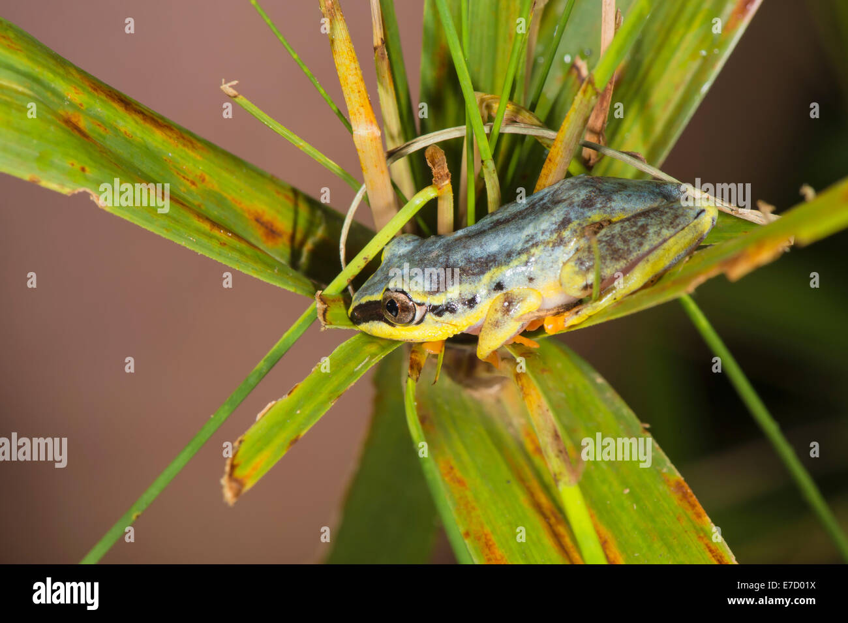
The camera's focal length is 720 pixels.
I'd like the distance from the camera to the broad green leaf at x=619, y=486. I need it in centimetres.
6.0
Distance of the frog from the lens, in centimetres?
6.0
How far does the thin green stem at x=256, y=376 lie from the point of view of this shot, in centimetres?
5.2
